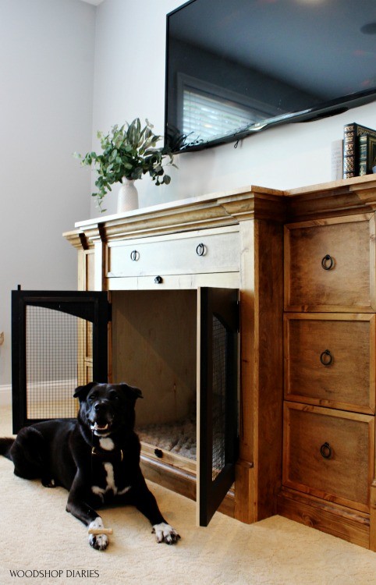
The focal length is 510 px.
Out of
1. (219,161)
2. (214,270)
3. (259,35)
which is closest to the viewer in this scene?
(214,270)

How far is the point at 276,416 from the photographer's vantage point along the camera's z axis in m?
1.67

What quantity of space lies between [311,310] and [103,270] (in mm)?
1136

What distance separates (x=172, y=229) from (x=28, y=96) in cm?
204

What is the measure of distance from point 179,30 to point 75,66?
1314mm

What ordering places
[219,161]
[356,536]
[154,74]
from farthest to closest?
[154,74]
[219,161]
[356,536]

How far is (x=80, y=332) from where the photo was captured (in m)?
2.62

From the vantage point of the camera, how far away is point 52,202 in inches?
138

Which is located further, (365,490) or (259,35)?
(259,35)

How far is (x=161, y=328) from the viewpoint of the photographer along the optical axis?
2.54 m

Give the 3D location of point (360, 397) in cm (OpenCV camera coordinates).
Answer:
(50, 30, 148)

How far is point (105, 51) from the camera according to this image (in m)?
3.52

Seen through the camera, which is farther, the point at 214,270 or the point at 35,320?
the point at 35,320

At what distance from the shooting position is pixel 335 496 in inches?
60.3

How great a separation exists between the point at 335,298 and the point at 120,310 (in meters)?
1.14

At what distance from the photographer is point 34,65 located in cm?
341

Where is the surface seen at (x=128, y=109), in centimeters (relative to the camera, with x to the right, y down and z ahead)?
(-38, -116, 324)

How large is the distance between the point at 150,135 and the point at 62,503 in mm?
1699

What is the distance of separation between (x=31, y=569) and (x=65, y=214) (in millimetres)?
2611

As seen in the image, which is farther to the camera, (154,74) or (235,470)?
(154,74)

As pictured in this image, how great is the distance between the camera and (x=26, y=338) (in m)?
2.36

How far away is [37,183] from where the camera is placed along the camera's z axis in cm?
345

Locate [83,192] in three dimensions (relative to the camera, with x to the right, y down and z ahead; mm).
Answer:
(-747, -713, 3643)
